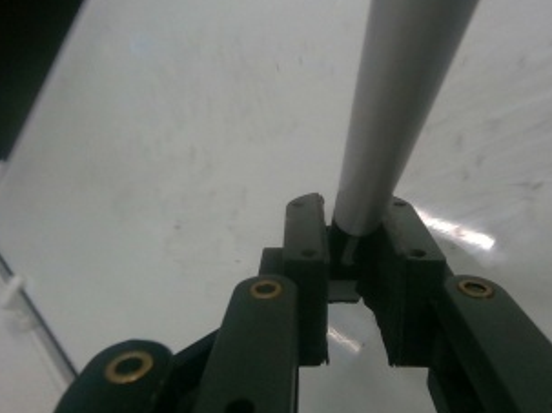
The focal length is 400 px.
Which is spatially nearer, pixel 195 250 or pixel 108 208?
pixel 195 250

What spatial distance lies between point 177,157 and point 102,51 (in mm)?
147

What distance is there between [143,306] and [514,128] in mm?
169

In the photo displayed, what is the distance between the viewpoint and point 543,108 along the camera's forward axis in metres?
0.107

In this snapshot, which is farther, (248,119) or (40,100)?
(40,100)

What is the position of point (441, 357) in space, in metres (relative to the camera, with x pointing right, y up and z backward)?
(0.031, -0.028, -0.071)

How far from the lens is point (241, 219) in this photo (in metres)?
0.167

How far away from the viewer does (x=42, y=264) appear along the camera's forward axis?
0.859 feet

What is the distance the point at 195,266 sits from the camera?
175 millimetres

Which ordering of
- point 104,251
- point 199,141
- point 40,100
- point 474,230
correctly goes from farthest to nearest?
point 40,100
point 104,251
point 199,141
point 474,230

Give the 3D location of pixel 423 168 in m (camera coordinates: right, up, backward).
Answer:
(0.048, 0.012, -0.124)

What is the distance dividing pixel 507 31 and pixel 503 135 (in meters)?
0.037

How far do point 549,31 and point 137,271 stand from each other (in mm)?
194

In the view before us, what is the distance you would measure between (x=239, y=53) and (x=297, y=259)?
6.03 inches

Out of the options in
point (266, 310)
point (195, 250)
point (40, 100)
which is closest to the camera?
point (266, 310)

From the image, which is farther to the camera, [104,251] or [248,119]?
[104,251]

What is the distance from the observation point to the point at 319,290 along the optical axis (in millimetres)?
76

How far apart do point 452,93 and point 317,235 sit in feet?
0.254

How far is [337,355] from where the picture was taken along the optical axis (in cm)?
12.4

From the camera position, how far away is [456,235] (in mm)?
112

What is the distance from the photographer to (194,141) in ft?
0.664

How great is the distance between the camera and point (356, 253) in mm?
92

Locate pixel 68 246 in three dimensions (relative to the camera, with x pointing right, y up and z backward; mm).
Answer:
(-124, -24, -249)
